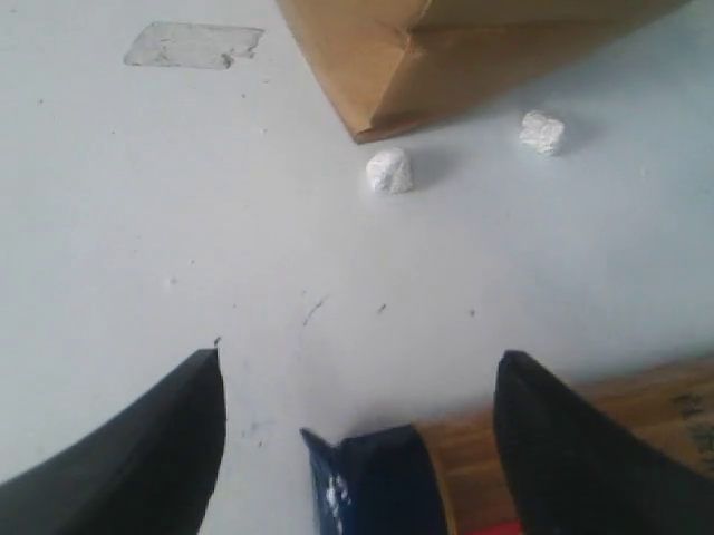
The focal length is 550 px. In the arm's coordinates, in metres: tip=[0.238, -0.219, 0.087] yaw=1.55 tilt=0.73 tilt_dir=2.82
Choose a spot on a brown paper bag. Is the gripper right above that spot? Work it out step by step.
Brown paper bag: at (397, 64)
Going straight down, the gripper lands at: (307, 404)
Error right in the image ≈ 0.016 m
Error up in the image ≈ 0.101 m
Image right, in the arm's axes = (cos(yaw), sin(yaw)) = (cos(1.55), sin(1.55)) = (0.021, 1.000)
Image up, in the arm's axes = (-sin(yaw), cos(yaw)) = (-1.000, 0.021)
Move = error right × image right + error up × image up = 0.016 × (0.021, 1.000) + 0.101 × (-1.000, 0.021) = (-0.101, 0.018) m
Target = tip + move = (0.238, -0.219) + (-0.101, 0.018) = (0.137, -0.201) m
Distance to move = √((-0.101)² + 0.018²) = 0.103 m
Lined up (within 0.02 m)? 0.103 ≥ 0.02, so no
